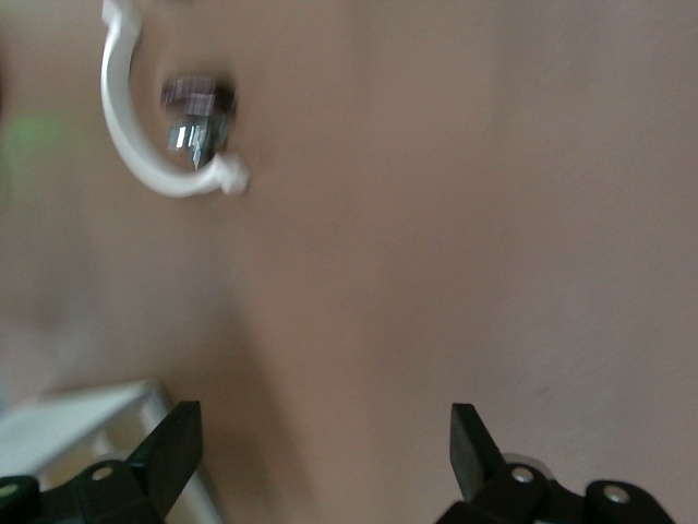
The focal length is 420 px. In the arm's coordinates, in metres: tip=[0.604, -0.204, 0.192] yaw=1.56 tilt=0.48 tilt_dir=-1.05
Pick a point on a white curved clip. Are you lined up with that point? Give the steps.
White curved clip: at (226, 174)
Going straight down, the gripper lands at: (441, 270)
Offset right in the image ≈ -0.190 m
Offset up in the image ≈ 0.071 m
Image right, in the arm's axes = (cos(yaw), sin(yaw)) = (cos(1.56), sin(1.56)) = (0.011, 1.000)
Image up, in the arm's axes = (-sin(yaw), cos(yaw)) = (-1.000, 0.011)
Move = offset right · image right + offset up · image up = -0.190 · (0.011, 1.000) + 0.071 · (-1.000, 0.011) = (-0.073, -0.189) m
New position = tip + move = (0.604, -0.204) + (-0.073, -0.189) = (0.531, -0.393) m
Distance to move = √((-0.073)² + (-0.189)²) = 0.203 m
Lined up (within 0.02 m)? 0.203 ≥ 0.02, so no
